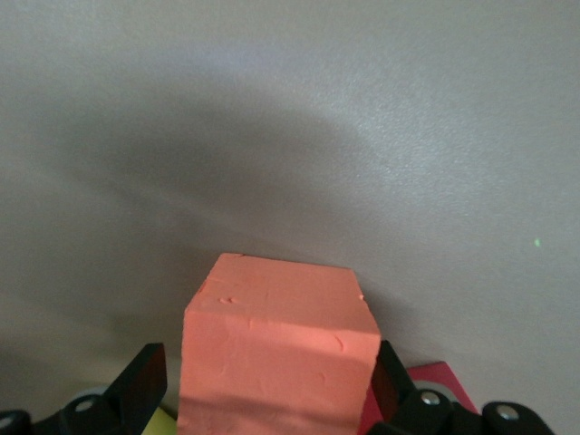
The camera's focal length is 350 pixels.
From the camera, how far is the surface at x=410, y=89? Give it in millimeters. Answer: Approximately 145mm.
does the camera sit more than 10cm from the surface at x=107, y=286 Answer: Yes.
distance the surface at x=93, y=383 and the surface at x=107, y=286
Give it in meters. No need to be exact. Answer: Approximately 0.06m.
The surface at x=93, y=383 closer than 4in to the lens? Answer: No.
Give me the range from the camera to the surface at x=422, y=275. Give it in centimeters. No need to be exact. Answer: Approximately 16cm.
